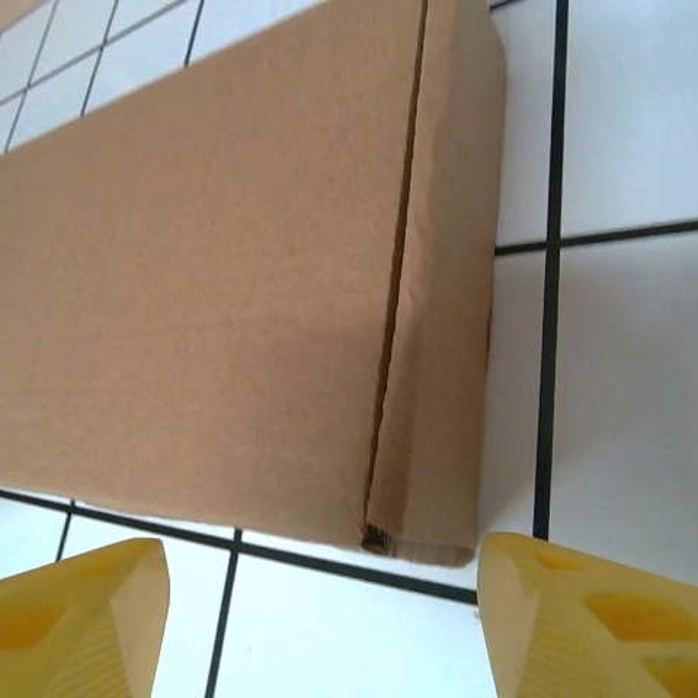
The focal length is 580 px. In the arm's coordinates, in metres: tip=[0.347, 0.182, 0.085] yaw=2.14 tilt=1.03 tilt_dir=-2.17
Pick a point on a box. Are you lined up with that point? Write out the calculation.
Box: pixel (179, 291)
Where the gripper would land if lowered straight down: (480, 586)
Offset right in the picture ~ -0.061 m
Offset up in the picture ~ 0.083 m
Picture right, in the arm's axes = (cos(yaw), sin(yaw)) = (cos(2.14), sin(2.14)) = (-0.539, 0.842)
Picture up, in the arm's axes = (-sin(yaw), cos(yaw)) = (-0.842, -0.539)
Move = offset right * picture right + offset up * picture up = -0.061 * (-0.539, 0.842) + 0.083 * (-0.842, -0.539) = (-0.037, -0.096) m
Target = tip + move = (0.347, 0.182) + (-0.037, -0.096) = (0.310, 0.086) m
Distance to move = sqrt((-0.037)**2 + (-0.096)**2) = 0.103 m
Lined up (within 0.02 m)? 0.103 >= 0.02, so no
